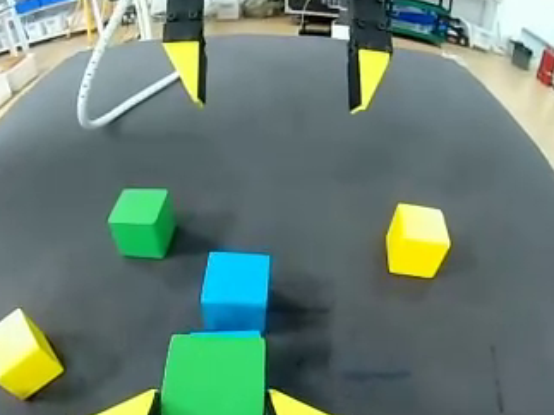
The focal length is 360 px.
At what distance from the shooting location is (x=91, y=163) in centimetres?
28.2

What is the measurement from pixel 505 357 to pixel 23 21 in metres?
5.173

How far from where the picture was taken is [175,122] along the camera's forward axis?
1.079 ft

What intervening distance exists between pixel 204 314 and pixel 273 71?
34.2 cm

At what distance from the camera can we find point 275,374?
160 mm

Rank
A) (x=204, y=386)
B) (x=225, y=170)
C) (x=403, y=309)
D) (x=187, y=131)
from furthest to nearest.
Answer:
(x=187, y=131), (x=225, y=170), (x=403, y=309), (x=204, y=386)

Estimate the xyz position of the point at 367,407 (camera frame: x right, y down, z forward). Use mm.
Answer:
(46, 91, 148)

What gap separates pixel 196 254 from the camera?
212 millimetres

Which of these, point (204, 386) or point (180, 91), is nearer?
point (204, 386)

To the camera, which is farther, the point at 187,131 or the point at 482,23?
the point at 482,23

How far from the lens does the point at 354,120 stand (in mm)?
343

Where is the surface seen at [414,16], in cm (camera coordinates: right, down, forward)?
(152.3, -209.4, 333.6)

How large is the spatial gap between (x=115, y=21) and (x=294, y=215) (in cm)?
20.2

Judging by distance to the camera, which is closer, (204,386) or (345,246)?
(204,386)

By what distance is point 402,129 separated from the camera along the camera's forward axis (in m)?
0.337

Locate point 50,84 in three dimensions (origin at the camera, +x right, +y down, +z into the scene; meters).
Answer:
(-0.318, -0.194, 0.435)

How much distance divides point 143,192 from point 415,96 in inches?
13.22

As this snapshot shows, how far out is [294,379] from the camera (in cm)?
15.8

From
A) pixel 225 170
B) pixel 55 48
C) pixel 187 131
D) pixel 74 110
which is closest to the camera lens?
pixel 225 170

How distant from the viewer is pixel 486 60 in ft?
10.811

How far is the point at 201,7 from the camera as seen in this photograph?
7.31 inches

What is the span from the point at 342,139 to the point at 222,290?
0.200 m

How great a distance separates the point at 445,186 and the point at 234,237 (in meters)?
0.178
